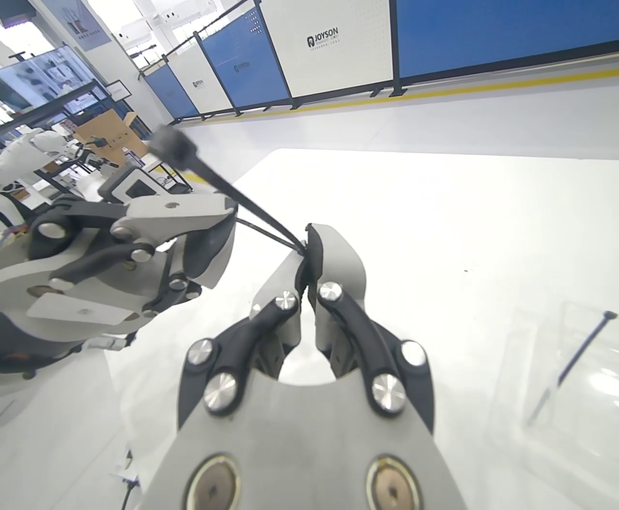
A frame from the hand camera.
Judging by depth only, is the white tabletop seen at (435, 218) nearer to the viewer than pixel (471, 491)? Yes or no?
No
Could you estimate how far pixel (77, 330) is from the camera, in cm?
Around 12.8 cm
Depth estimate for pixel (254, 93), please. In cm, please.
Around 304.2 cm
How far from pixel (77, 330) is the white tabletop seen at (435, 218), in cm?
Around 36.8 cm
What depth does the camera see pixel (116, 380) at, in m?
Around 0.297 m
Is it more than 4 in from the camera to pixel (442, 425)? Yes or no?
Yes
